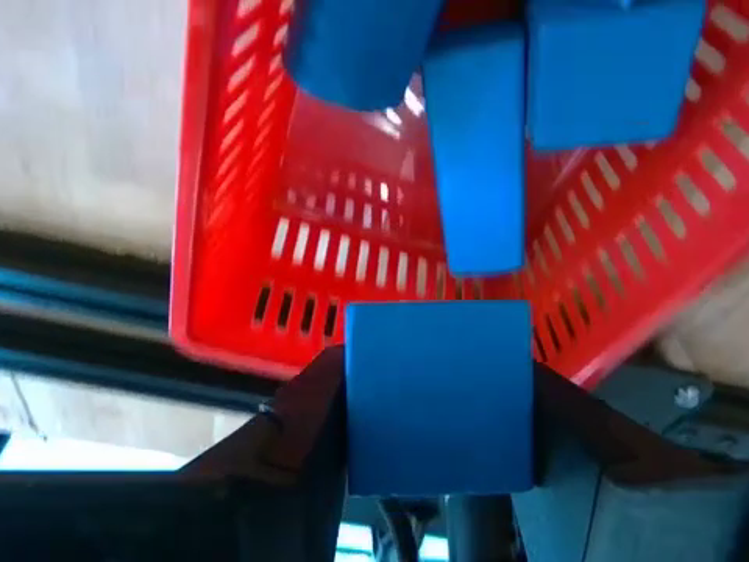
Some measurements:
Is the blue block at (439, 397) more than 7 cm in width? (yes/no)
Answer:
no
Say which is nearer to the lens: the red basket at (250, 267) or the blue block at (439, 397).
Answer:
the blue block
